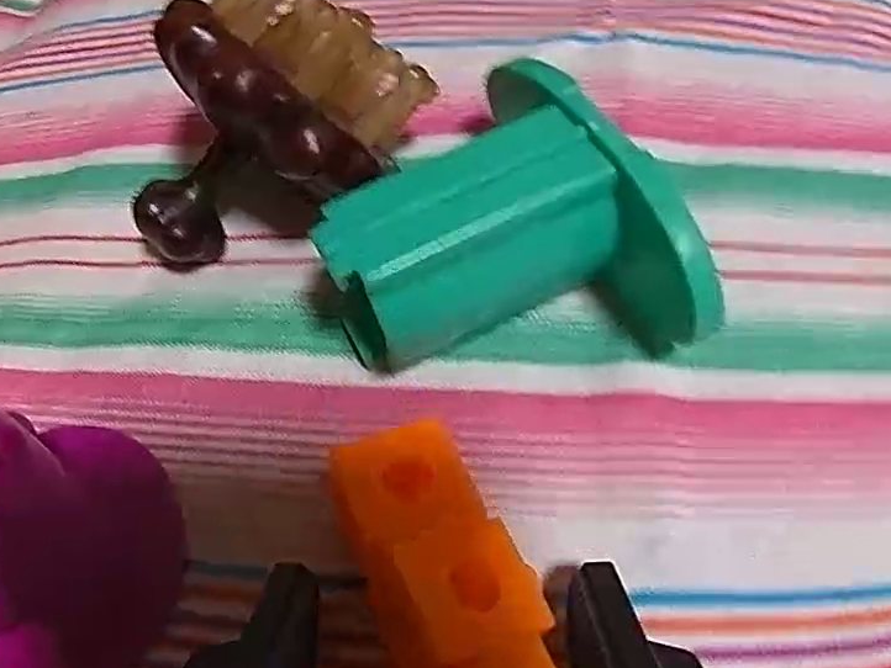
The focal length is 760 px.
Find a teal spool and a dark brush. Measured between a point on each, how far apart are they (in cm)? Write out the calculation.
Teal spool: at (520, 222), depth ≈ 12.8 cm
Dark brush: at (273, 99), depth ≈ 12.7 cm
Gap in the image plane ≈ 5.0 cm
Depth gap = 12.8 − 12.7 = 0.1 cm
Total distance = √(gap in the image plane² + depth gap²) = √(5.0² + 0.1²) = 5.0 cm
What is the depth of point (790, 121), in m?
0.174
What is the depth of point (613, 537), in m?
0.129
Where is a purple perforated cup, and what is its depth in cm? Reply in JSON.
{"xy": [26, 544], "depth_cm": 10.5}
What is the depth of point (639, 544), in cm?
12.8
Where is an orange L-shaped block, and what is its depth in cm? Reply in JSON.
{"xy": [447, 643], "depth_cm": 10.0}
